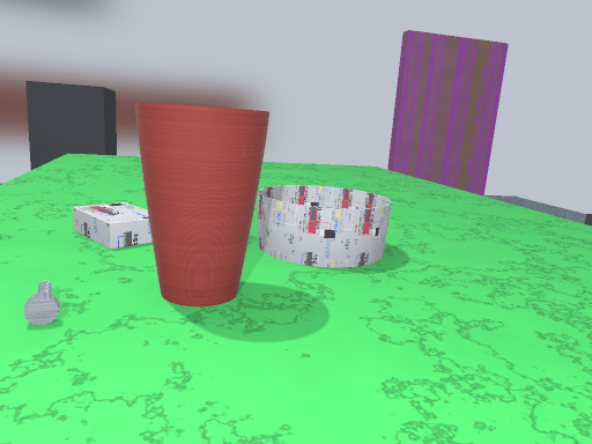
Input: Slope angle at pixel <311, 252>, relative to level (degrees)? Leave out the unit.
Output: 86
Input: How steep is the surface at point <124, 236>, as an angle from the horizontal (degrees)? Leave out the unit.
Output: 90
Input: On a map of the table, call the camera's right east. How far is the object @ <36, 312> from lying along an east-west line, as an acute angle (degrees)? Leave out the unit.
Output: 65
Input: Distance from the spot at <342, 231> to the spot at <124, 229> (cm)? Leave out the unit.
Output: 21.2
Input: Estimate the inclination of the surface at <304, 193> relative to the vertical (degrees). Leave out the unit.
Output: 1
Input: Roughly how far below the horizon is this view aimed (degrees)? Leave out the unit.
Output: 13
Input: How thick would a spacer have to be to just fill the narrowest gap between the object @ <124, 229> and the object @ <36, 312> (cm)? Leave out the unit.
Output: 12.0
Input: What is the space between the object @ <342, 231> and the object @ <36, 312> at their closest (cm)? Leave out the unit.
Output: 19.8
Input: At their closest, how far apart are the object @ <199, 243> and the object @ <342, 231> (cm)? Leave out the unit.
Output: 7.1
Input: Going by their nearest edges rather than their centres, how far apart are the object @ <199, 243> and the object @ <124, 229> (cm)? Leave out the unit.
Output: 10.4
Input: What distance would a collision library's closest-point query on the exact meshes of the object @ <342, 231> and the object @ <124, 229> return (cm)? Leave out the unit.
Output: 9.6
